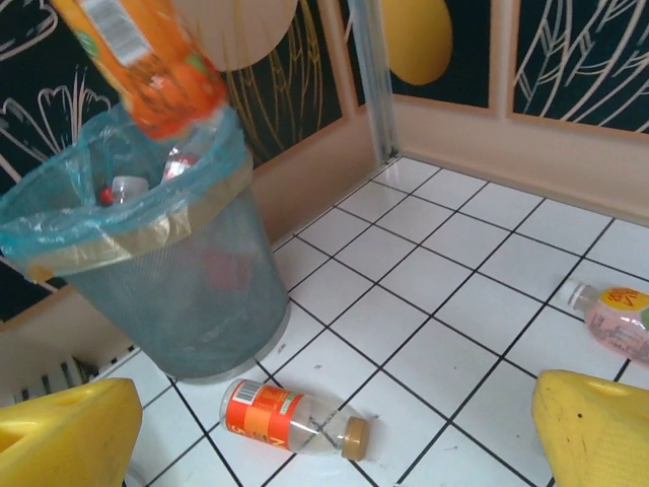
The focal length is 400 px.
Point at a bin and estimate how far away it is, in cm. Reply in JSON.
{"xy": [174, 263], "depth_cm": 38.8}
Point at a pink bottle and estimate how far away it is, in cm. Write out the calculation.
Position in the image: (616, 314)
Opposite edges: (599, 340), (616, 288)
Apparent size = √((616 - 599)² + (340 - 288)²) = 55 px
True size ≈ 5.8 cm
Distance from the camera = focal length · true size / apparent size = 400 · 5.8 / 55 = 42.2 cm
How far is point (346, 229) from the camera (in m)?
0.706
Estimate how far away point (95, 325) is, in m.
0.636
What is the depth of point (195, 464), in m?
0.452
